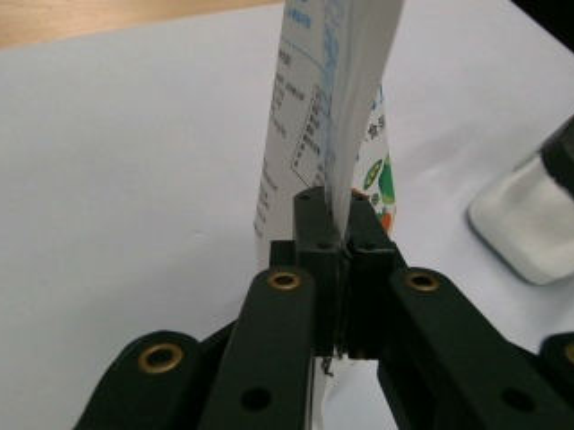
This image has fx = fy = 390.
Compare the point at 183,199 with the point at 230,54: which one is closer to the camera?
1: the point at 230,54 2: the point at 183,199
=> 2
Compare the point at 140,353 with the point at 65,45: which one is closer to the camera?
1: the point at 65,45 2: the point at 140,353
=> 2
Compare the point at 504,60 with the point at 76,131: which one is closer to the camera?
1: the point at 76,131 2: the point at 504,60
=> 1
